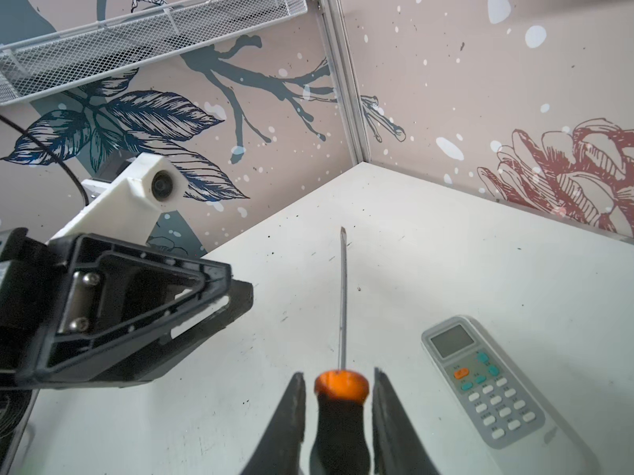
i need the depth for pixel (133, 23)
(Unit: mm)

432 millimeters

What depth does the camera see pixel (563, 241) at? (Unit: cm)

30.9 centimeters

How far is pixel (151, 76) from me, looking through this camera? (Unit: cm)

49.7 centimeters

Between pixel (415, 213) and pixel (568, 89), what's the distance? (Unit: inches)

9.6 inches

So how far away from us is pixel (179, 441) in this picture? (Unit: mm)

298 millimeters

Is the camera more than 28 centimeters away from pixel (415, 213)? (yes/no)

Yes

